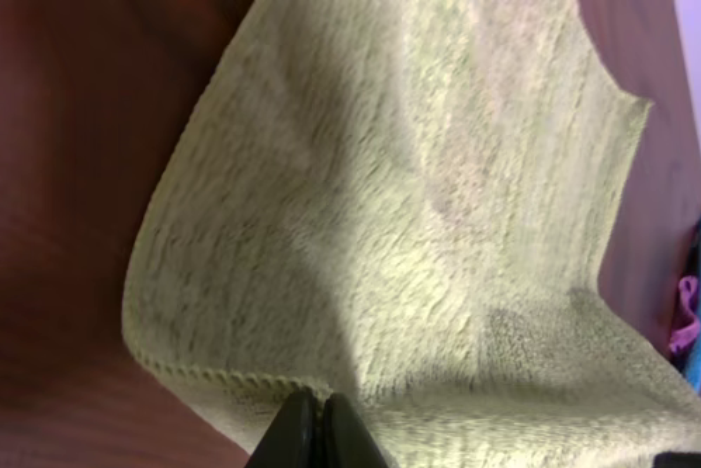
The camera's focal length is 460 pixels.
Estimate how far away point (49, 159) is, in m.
0.10
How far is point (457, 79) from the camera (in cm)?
19.0
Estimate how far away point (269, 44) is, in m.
0.13
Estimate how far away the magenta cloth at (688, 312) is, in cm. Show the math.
True size ≈ 9.2 cm
Endpoints: (682, 351), (695, 275)
Size in pixels = sqrt((695 - 682)^2 + (351 - 275)^2) = 77 px
Depth = focal length * true size / size in pixels = 460 * 9.2 / 77 = 55.0 cm
